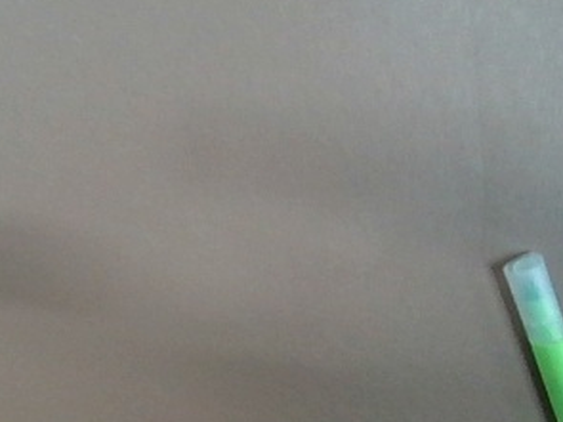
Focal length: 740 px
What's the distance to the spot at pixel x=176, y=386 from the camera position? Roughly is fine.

0.31 m

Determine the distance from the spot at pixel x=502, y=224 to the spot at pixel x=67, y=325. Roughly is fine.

0.18 m

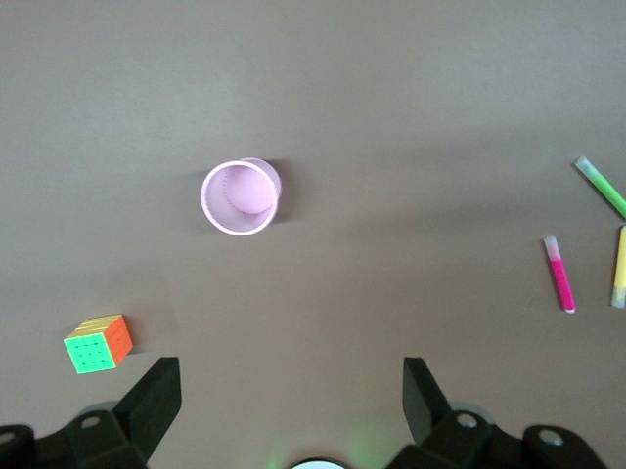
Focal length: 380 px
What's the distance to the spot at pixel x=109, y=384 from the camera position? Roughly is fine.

0.63 m

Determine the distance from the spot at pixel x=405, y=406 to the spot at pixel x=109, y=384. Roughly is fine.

0.64 m

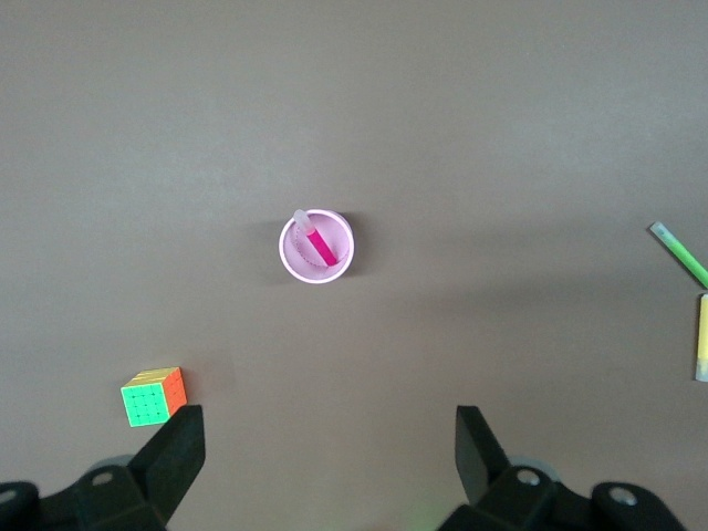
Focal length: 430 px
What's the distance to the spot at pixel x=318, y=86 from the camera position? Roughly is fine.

0.58 m

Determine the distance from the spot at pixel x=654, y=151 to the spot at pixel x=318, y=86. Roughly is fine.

0.47 m

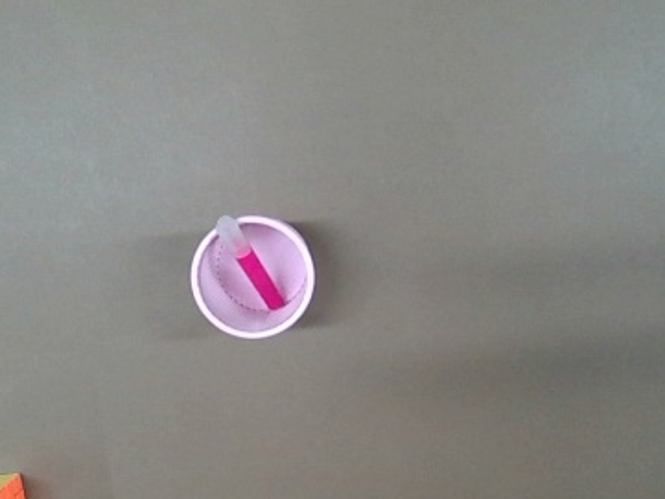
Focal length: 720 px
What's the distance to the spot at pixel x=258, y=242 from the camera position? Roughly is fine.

0.61 m

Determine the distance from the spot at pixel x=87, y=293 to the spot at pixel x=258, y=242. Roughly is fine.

0.16 m

